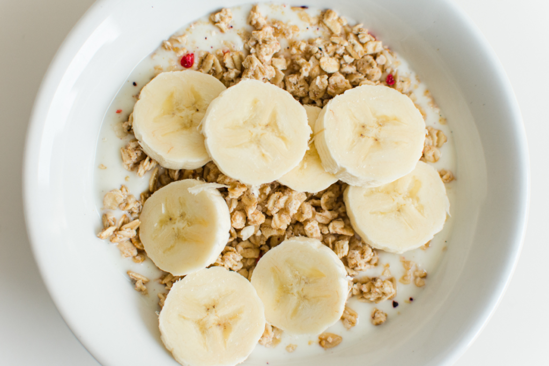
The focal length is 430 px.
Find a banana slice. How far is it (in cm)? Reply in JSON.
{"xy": [256, 132], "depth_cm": 12.8}
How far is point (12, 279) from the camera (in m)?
0.14
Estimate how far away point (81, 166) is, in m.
0.13
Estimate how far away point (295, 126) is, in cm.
12.8
